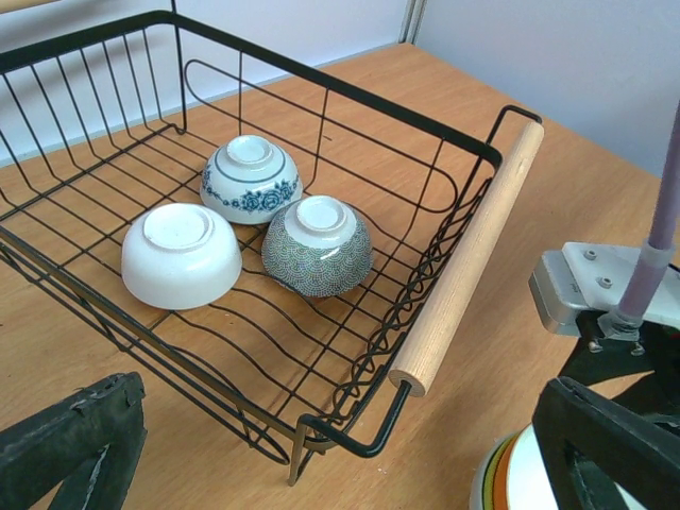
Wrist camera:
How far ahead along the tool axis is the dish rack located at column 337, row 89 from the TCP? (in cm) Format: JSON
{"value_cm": 38.6}
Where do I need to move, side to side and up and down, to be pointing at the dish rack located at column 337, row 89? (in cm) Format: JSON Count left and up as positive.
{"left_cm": 0.6, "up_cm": 3.6}
